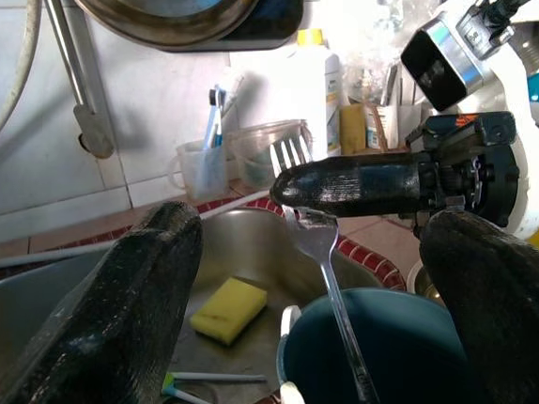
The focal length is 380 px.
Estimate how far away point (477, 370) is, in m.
0.08
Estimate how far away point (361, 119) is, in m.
0.73
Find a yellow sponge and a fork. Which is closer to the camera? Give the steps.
Yellow sponge: at (238, 302), depth ≈ 53.6 cm
Fork: at (315, 230), depth ≈ 18.8 cm
Compare the depths: 18.8 < 53.6
Closer: fork
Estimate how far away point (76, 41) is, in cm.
47.3
